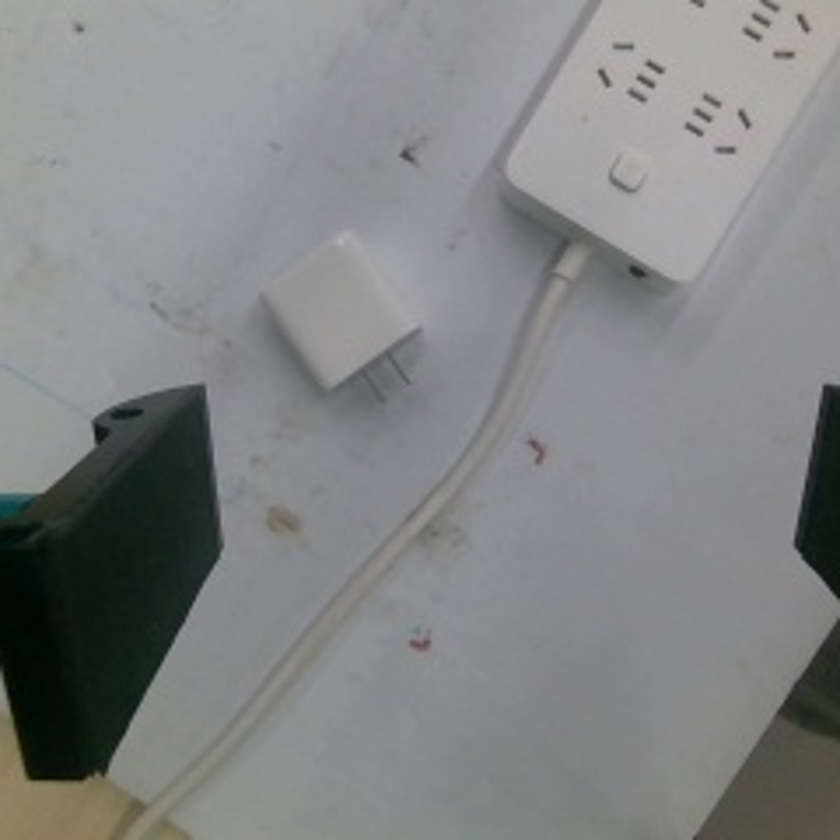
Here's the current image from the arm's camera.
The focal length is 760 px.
Q: is the small white charger plug over 2 cm wide
A: yes
Q: What does the small white charger plug measure lengthwise? Tell me briefly.
A: It comes to about 6.7 cm.
Q: What's the camera depth reading for the white power strip? Tell me briefly.
A: Its depth is about 29.0 cm.
Q: how far away is the white mat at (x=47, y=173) from the camera in this shot
Tell me briefly.
A: It's roughly 33.2 cm from the lens.
Q: What is the Euclidean distance between the small white charger plug at (x=344, y=316) and the white mat? Tell me briefly.
A: About 15.4 cm, straight-line.
